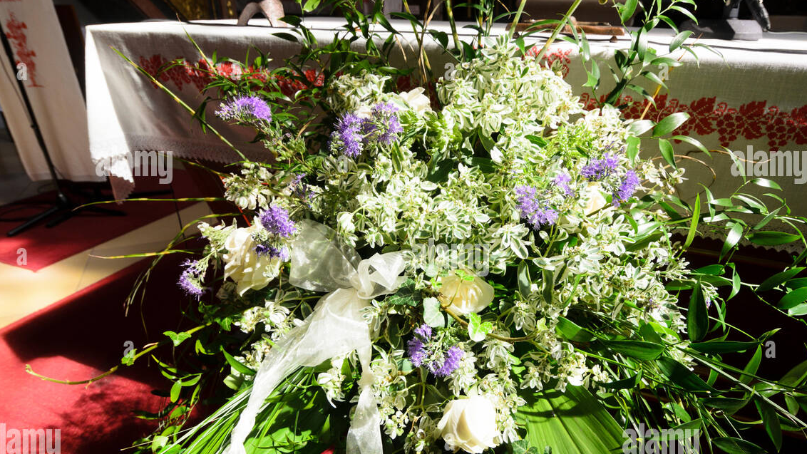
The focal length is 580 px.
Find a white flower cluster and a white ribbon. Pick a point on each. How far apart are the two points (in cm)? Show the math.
White flower cluster: pixel (488, 209), depth ≈ 67.9 cm
White ribbon: pixel (314, 351), depth ≈ 64.6 cm
Difference in the image plane ≈ 25.4 cm
Depth difference = 67.9 − 64.6 = 3.3 cm
Total distance = √(difference in the image plane² + depth difference²) = √(25.4² + 3.3²) = 25.6 cm
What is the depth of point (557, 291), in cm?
66.9
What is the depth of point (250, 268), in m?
0.694
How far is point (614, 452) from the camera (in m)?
0.661
